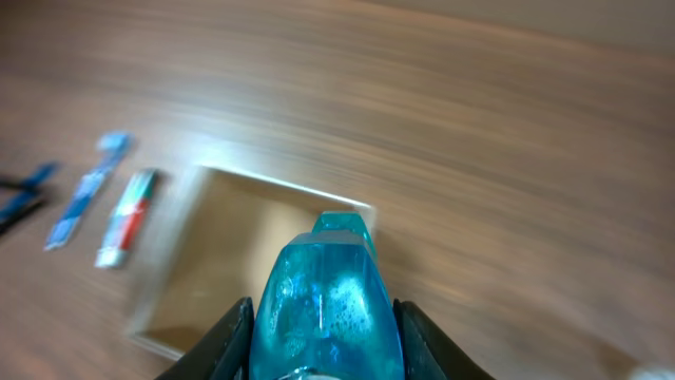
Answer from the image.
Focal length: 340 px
Operator: Say which is more distant from the camera: the point at (166, 241) or the point at (154, 67).
Robot: The point at (154, 67).
Operator: Determine whether the point at (374, 61) is positioned farther from the camera than the point at (152, 331).
Robot: Yes.
Operator: What distance is the point at (51, 363) from the camera at? (in cm)
Robot: 42.4 cm.
Operator: What's the length of the vector from the point at (154, 67) to the point at (152, 331)? (in cm)
Robot: 40.0 cm.
Operator: Which is at less depth: the point at (510, 140) or the point at (31, 84)?
Robot: The point at (510, 140).
